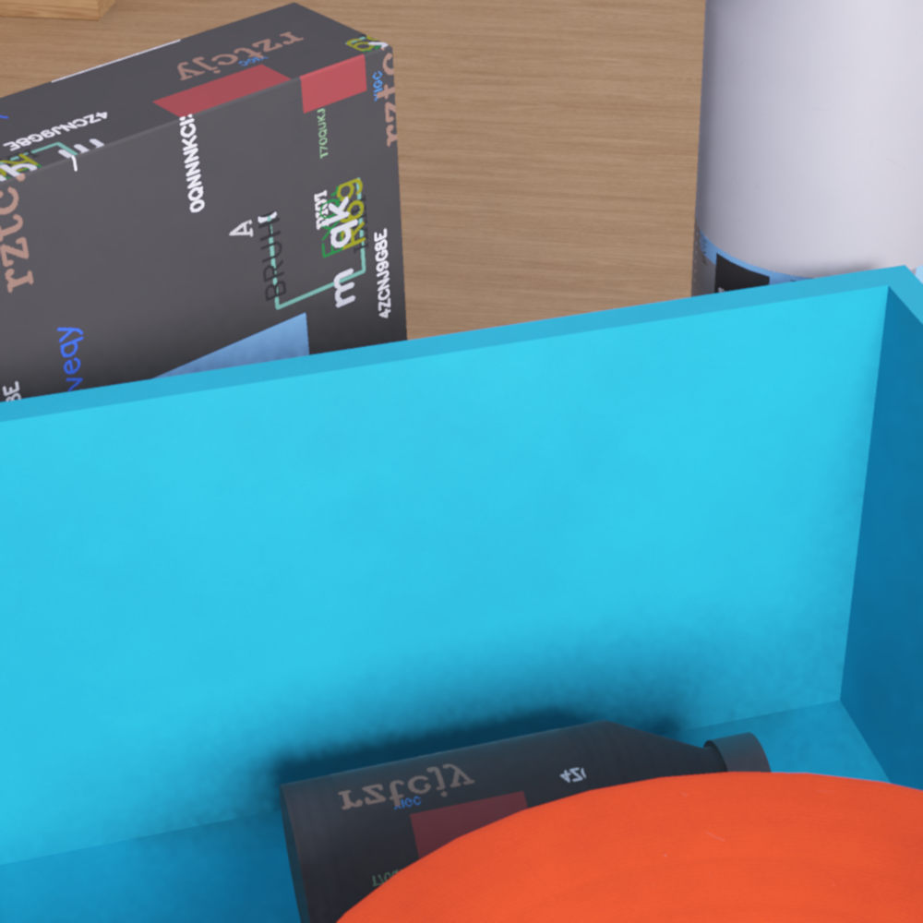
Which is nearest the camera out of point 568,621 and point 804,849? point 804,849
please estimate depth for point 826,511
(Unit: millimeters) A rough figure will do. about 614 mm
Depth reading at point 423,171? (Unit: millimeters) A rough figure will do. about 2524 mm
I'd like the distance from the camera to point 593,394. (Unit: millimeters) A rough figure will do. about 565 mm
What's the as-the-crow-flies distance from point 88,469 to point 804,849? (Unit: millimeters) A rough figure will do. about 224 mm
